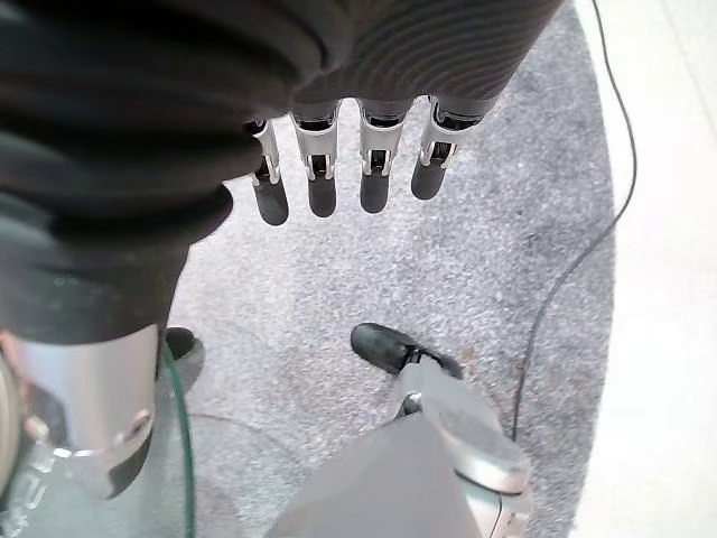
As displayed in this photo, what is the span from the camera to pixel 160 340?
0.089 meters

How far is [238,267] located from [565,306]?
1.993ft

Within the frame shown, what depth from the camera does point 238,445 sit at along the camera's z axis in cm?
64.7

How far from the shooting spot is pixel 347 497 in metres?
0.156

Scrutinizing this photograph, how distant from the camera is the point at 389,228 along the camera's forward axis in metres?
0.675

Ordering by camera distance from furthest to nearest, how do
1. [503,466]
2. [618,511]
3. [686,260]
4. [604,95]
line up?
1. [604,95]
2. [686,260]
3. [618,511]
4. [503,466]

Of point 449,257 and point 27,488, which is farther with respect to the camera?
point 449,257

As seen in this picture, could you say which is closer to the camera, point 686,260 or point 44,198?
point 44,198

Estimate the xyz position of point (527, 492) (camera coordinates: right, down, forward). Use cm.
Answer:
(12.5, 13.7, 24.1)

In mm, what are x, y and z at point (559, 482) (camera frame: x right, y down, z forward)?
(339, 300, 555)

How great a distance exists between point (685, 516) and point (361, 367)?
0.539m

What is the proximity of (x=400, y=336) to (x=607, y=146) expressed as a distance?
0.514 meters

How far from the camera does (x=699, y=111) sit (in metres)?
0.628

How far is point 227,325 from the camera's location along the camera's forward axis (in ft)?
2.290

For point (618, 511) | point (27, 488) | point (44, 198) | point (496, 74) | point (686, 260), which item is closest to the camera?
point (44, 198)

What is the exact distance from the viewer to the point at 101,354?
0.232 ft

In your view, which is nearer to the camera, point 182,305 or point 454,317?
point 454,317

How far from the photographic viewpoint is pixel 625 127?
64.4 centimetres

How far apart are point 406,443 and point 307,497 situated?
7.0cm

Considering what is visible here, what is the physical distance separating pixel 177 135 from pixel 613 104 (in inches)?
34.28

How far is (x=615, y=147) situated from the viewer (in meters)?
0.639

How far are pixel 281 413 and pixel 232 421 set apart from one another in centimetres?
9.7

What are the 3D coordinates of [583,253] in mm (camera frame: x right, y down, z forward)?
(414, -64, 608)
